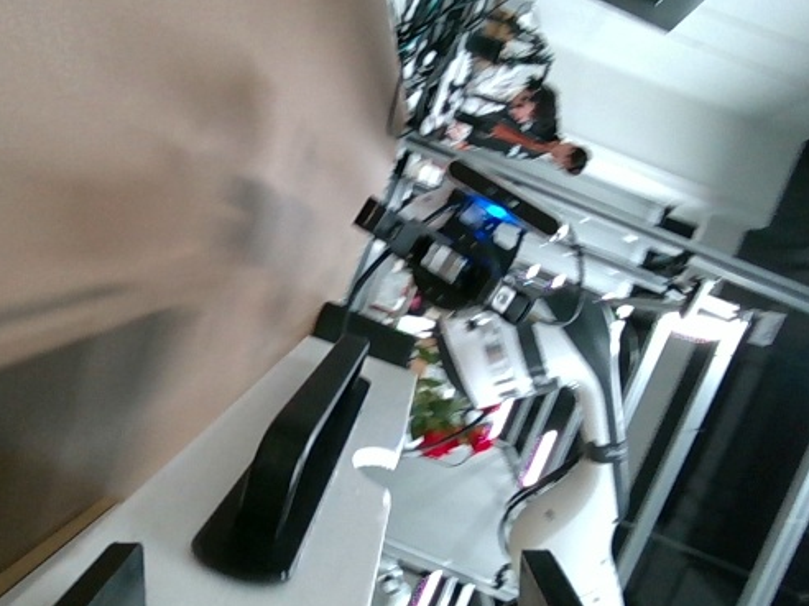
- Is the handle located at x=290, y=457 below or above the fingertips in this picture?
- In the picture, the handle located at x=290, y=457 is above the fingertips.
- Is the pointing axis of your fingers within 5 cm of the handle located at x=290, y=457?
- Yep.
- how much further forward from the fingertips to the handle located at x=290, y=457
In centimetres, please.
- 4.5 cm ahead.
